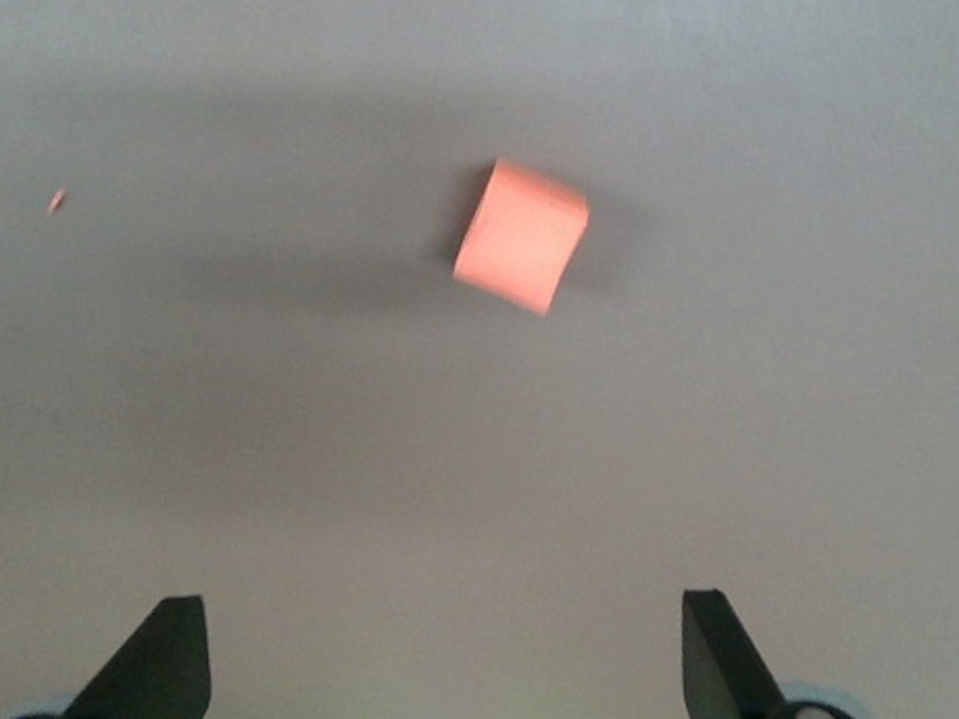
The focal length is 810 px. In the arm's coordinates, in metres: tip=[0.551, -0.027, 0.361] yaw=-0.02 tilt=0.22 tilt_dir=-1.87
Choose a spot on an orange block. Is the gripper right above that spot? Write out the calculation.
Orange block: at (522, 236)
Where the gripper would land: (508, 237)
Gap right in the image: about 0.008 m
Gap up in the image: about 0.000 m
Image right, in the arm's axes = (cos(yaw), sin(yaw)) = (cos(-0.02), sin(-0.02)) = (1.000, -0.020)
Image up, in the arm's axes = (-sin(yaw), cos(yaw)) = (0.020, 1.000)
Move = gap right * image right + gap up * image up = 0.008 * (1.000, -0.020) + 0.000 * (0.020, 1.000) = (0.008, 0.000) m
Target = tip + move = (0.551, -0.027) + (0.008, 0.000) = (0.559, -0.027) m
Length of the move = sqrt(0.008^2 + 0.000^2) = 0.008 m
Lined up (within 0.02 m)? 0.008 < 0.02, so yes
